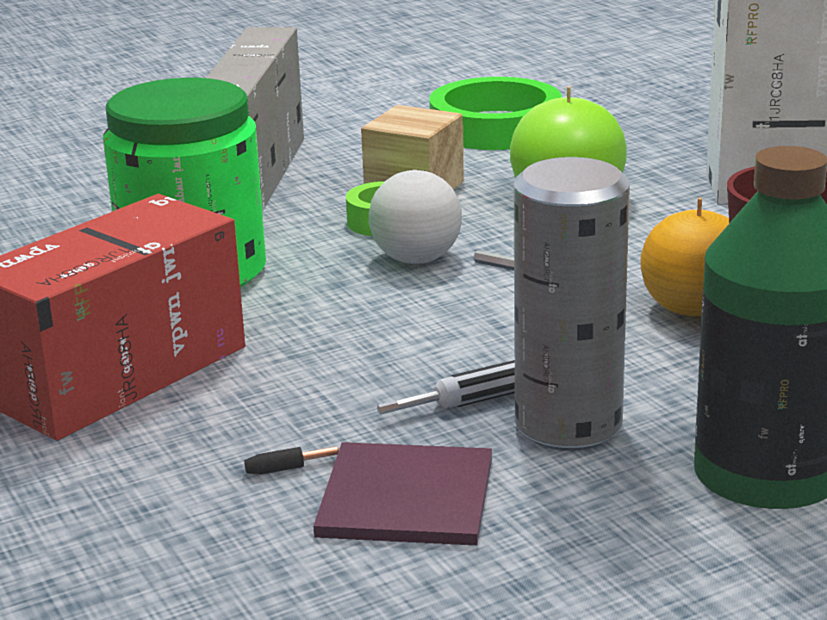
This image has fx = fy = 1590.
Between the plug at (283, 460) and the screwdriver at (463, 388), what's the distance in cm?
10.4 cm

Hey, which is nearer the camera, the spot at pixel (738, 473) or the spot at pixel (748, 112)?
the spot at pixel (738, 473)

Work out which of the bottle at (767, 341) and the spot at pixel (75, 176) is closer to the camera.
the bottle at (767, 341)

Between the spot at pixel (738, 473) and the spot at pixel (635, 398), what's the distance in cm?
10.6 cm

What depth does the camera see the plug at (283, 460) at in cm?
75.4 cm

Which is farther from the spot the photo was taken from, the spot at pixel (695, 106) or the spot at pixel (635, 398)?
the spot at pixel (695, 106)

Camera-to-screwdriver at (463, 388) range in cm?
80.2 cm

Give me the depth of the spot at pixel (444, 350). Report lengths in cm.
86.6 cm

